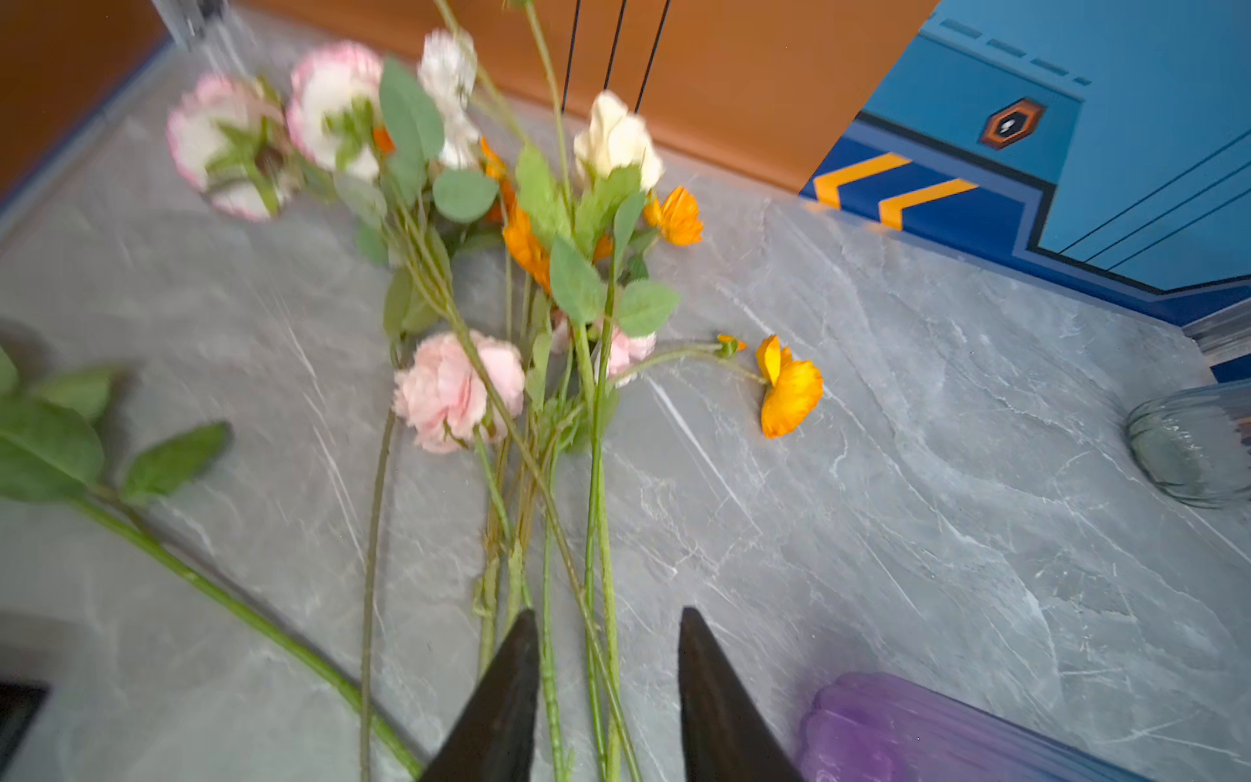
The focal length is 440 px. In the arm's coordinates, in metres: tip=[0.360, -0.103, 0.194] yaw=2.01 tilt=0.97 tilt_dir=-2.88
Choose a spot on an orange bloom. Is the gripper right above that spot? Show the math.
Orange bloom: at (797, 386)
Where the gripper would land: (526, 630)
Error right in the image ≈ 0.185 m
Error up in the image ≈ 0.149 m
Image right, in the arm's axes = (cos(yaw), sin(yaw)) = (cos(2.01), sin(2.01)) = (-0.425, 0.905)
Image up, in the arm's axes = (-sin(yaw), cos(yaw)) = (-0.905, -0.425)
Move = error right × image right + error up × image up = 0.185 × (-0.425, 0.905) + 0.149 × (-0.905, -0.425) = (-0.213, 0.104) m
New position = tip + move = (0.360, -0.103) + (-0.213, 0.104) = (0.147, 0.001) m
Length of the move = √((-0.213)² + 0.104²) = 0.237 m
Lined up (within 0.02 m)? 0.237 ≥ 0.02, so no
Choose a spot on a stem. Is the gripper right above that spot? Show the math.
Stem: at (93, 511)
Where the gripper would land: (526, 630)
Error right in the image ≈ -0.216 m
Error up in the image ≈ 0.051 m
Image right, in the arm's axes = (cos(yaw), sin(yaw)) = (cos(2.01), sin(2.01)) = (-0.425, 0.905)
Image up, in the arm's axes = (-sin(yaw), cos(yaw)) = (-0.905, -0.425)
Move = error right × image right + error up × image up = -0.216 × (-0.425, 0.905) + 0.051 × (-0.905, -0.425) = (0.046, -0.217) m
New position = tip + move = (0.360, -0.103) + (0.046, -0.217) = (0.406, -0.320) m
Length of the move = √(0.046² + (-0.217)²) = 0.222 m
Lined up (within 0.02 m)? 0.222 ≥ 0.02, so no
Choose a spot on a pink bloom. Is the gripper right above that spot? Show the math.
Pink bloom: at (440, 392)
Where the gripper would land: (526, 630)
Error right in the image ≈ -0.059 m
Error up in the image ≈ 0.109 m
Image right, in the arm's axes = (cos(yaw), sin(yaw)) = (cos(2.01), sin(2.01)) = (-0.425, 0.905)
Image up, in the arm's axes = (-sin(yaw), cos(yaw)) = (-0.905, -0.425)
Move = error right × image right + error up × image up = -0.059 × (-0.425, 0.905) + 0.109 × (-0.905, -0.425) = (-0.074, -0.100) m
New position = tip + move = (0.360, -0.103) + (-0.074, -0.100) = (0.286, -0.203) m
Length of the move = √((-0.074)² + (-0.100)²) = 0.124 m
Lined up (within 0.02 m)? 0.124 ≥ 0.02, so no
